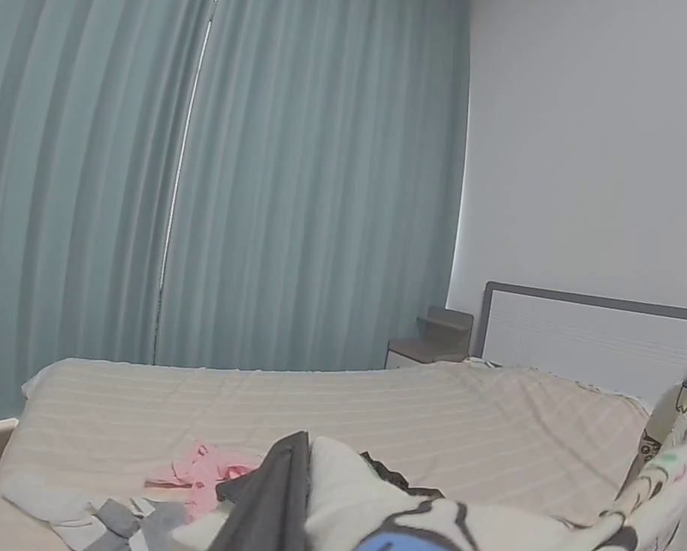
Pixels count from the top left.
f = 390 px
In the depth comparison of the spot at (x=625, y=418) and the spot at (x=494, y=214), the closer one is the spot at (x=625, y=418).
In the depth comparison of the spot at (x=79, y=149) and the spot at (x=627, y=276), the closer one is the spot at (x=79, y=149).
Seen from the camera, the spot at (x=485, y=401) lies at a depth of 1.45 meters.
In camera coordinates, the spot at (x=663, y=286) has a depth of 1.34 meters.
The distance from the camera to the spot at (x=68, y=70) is 1.17 meters.
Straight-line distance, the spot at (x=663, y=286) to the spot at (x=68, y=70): 2.53 meters.
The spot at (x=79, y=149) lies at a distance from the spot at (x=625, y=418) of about 2.19 meters.
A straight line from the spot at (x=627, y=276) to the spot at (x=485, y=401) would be 0.82 meters long.
